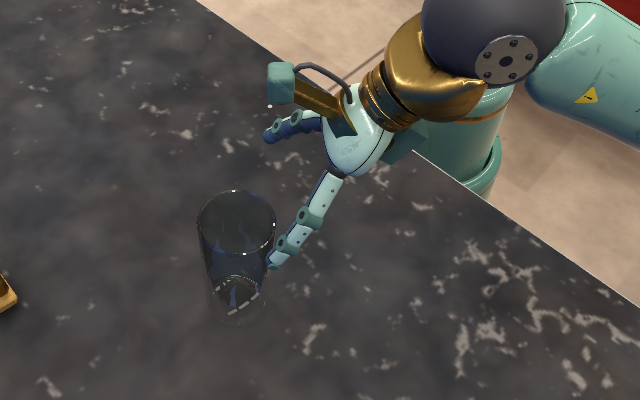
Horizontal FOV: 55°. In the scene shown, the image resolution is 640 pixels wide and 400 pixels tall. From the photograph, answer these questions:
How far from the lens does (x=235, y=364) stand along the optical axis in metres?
0.480

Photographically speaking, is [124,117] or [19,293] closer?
[19,293]

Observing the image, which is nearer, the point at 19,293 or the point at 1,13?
the point at 19,293

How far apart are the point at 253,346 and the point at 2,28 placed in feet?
1.522

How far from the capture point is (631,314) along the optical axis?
0.544 metres

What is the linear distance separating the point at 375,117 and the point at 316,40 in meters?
1.801

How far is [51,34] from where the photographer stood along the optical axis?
675 mm

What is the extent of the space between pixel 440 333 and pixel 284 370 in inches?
5.32

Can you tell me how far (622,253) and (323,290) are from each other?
1.415 m

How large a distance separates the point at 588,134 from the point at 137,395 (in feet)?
5.925

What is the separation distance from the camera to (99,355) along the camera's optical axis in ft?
1.552

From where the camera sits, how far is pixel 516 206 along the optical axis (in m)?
1.730

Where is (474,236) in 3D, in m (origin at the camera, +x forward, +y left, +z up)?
(0.576, -0.146, -0.034)

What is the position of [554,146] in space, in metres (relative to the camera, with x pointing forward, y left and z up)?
(1.883, -0.723, 0.165)

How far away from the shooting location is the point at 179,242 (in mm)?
539

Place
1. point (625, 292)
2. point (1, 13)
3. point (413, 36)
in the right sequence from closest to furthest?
point (413, 36) < point (1, 13) < point (625, 292)

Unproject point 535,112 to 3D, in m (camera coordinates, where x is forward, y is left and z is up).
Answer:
(1.963, -0.693, 0.281)

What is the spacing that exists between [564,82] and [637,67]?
1.60 inches

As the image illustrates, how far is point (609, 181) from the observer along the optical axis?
1822 mm

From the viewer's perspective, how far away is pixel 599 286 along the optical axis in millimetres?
558

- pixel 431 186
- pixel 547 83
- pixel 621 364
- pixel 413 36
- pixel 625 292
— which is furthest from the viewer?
pixel 625 292

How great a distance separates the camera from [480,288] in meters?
0.543

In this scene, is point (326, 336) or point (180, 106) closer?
point (326, 336)
